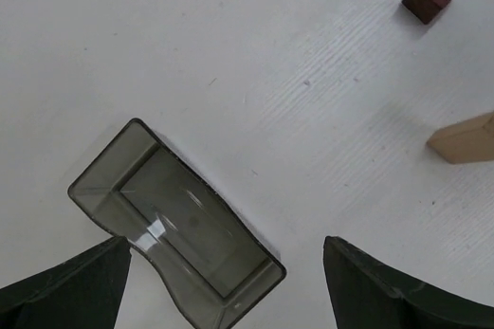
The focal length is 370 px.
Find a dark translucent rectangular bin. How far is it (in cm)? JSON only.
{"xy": [177, 228], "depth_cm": 33.5}
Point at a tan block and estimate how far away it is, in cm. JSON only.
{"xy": [482, 137], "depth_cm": 23.4}
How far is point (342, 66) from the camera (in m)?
0.312
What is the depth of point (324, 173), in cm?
31.9
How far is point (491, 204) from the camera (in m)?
0.307
